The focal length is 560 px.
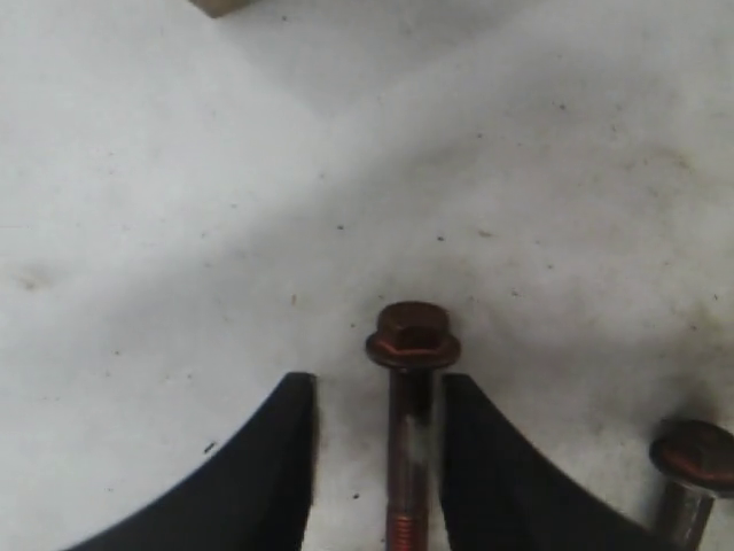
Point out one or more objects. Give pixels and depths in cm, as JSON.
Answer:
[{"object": "rusty bolt", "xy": [410, 442], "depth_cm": 12.6}]

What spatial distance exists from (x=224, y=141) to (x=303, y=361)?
52 mm

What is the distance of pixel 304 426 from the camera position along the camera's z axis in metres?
0.10

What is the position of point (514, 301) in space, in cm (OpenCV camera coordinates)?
(3.3, 1.2, 13.0)

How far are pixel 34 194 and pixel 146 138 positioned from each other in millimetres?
27

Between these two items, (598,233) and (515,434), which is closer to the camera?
(515,434)

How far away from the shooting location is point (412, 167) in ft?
0.41

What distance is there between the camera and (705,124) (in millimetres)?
124

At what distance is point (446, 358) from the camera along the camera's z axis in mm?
121

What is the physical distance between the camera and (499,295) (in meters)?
0.13

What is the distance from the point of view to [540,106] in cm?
12.3

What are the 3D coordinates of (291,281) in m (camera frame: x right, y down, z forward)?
(-0.017, 0.007, 0.128)

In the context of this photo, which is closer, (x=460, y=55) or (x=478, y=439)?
(x=478, y=439)

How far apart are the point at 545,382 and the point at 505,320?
18mm

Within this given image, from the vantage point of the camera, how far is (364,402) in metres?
0.13

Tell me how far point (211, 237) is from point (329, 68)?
4.5 centimetres

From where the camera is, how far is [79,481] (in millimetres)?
134
